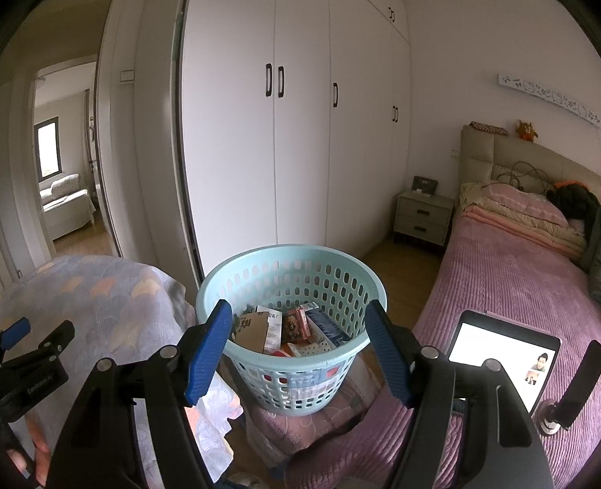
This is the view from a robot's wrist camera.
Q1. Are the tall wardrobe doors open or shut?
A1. Shut

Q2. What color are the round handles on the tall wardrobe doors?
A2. The wardrobe handles are not round; they are long, narrow and black.

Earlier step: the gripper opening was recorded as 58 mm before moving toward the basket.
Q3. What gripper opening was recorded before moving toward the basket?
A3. The recorded gripper opening was 58 mm.

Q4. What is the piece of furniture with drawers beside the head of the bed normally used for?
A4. Keeping small items near the bed

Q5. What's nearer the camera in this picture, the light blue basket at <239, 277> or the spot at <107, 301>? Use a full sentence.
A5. Comparing the light blue basket at <239, 277> with the spot at <107, 301>, the nearer to the camera is the spot at <107, 301>.

